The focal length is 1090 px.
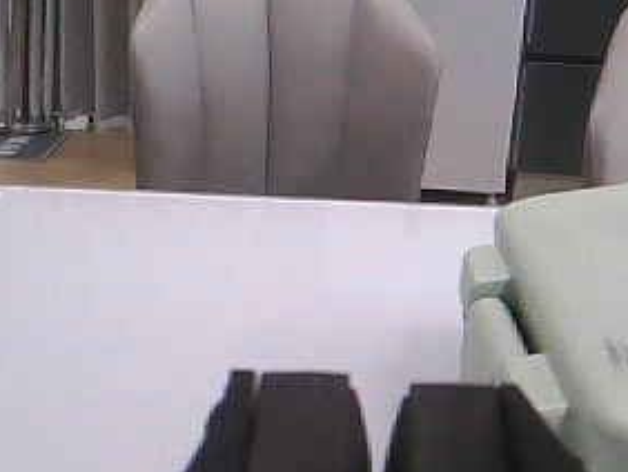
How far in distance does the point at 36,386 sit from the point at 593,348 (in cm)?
30.2

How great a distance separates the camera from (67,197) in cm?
89.3

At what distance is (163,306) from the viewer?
2.277 feet

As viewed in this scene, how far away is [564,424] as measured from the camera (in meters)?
0.403

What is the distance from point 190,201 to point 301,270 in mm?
170

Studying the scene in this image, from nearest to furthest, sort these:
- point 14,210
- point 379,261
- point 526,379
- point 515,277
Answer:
point 526,379 → point 515,277 → point 379,261 → point 14,210

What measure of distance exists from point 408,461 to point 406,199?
65.28 inches

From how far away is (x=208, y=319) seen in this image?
0.675 metres

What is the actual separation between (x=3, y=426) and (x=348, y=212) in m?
0.410

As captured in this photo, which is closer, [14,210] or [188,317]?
[188,317]

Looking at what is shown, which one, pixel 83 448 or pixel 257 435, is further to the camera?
pixel 83 448

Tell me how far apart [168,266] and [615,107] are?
2.467 feet

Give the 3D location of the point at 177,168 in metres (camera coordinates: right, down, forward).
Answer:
(-0.208, -0.104, 1.677)

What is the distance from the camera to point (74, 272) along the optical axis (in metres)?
0.738

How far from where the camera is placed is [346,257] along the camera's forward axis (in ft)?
2.602

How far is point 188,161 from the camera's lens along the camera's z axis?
1.698m

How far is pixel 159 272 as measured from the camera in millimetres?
746

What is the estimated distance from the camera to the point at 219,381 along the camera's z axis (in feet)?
1.965

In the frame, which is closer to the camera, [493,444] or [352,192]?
[493,444]

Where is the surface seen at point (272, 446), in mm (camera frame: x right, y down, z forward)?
(-4, 19, 100)

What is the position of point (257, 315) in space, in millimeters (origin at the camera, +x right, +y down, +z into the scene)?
(-35, 49, 686)

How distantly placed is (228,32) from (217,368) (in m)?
1.179

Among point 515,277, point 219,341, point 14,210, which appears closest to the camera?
point 515,277
